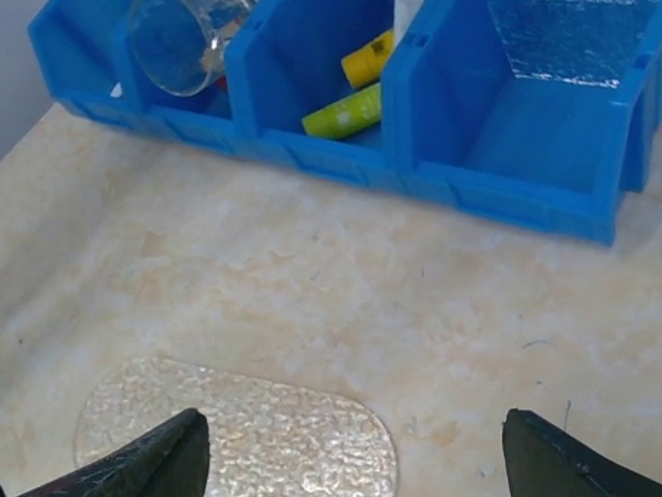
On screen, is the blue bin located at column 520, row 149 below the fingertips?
no
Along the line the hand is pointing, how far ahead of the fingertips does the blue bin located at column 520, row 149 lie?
approx. 335 mm
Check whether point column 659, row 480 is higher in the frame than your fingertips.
no
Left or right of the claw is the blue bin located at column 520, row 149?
right
